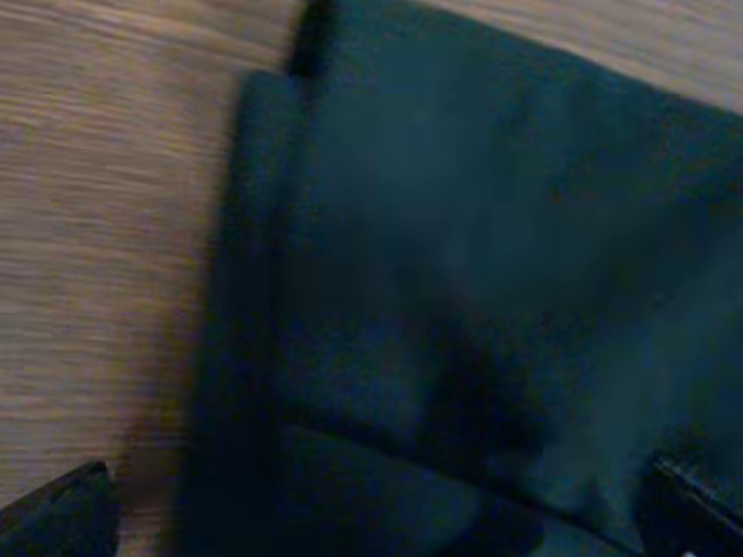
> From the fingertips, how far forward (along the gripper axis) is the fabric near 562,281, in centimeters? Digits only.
5.1
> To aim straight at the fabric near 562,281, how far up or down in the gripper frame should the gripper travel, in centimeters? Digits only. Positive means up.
+1.6
